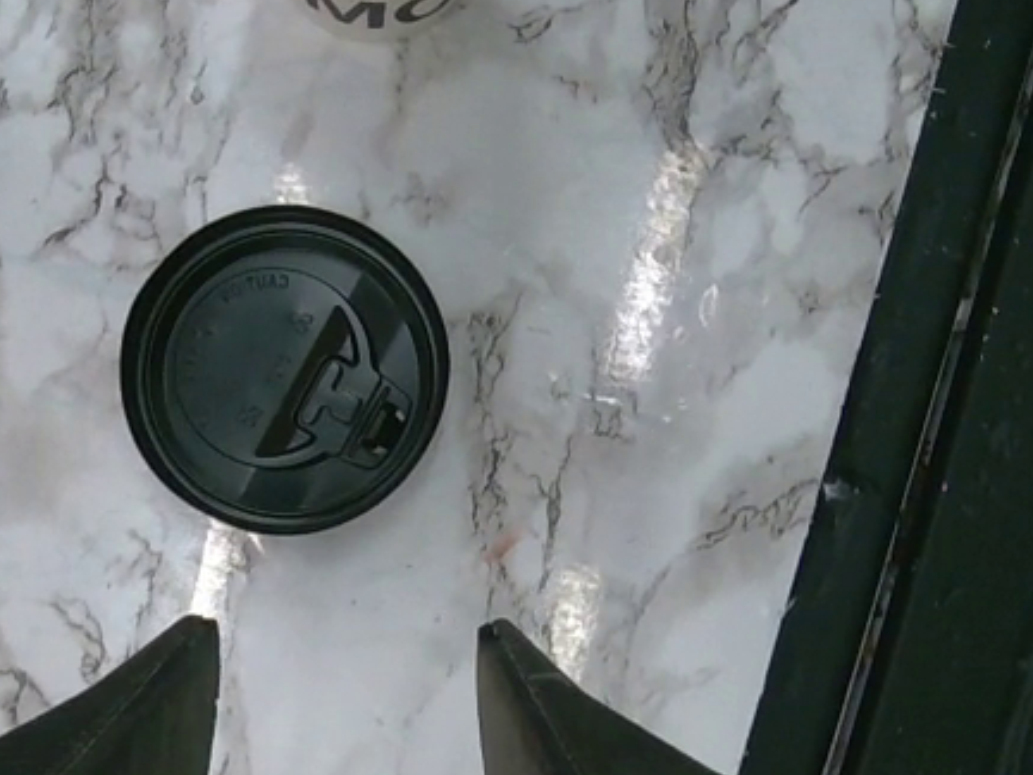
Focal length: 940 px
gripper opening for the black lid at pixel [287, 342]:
92mm
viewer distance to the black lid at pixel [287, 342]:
275mm
